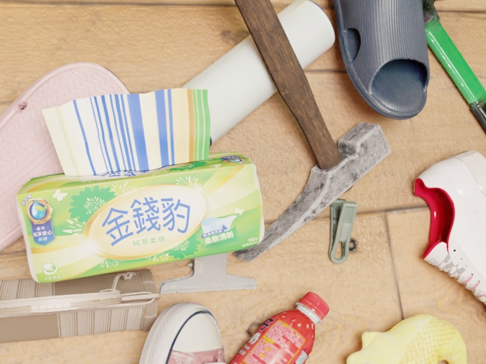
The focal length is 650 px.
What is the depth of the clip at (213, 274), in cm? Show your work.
Edge pixels: (159, 287), (256, 282)
Physical size ≈ 10.1 cm
Size in the image = √((256 − 159)² + (287 − 282)²) = 97 px
Distance from the camera = focal length × physical size ÷ size in the image = 650 × 10.1 ÷ 97 = 67.7 cm
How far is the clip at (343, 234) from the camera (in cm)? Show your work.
Edge pixels: (344, 199), (341, 263)
Physical size ≈ 7.3 cm
Size in the image = √((344 − 341)² + (263 − 199)²) = 64 px
Distance from the camera = focal length × physical size ÷ size in the image = 650 × 7.3 ÷ 64 = 74.1 cm
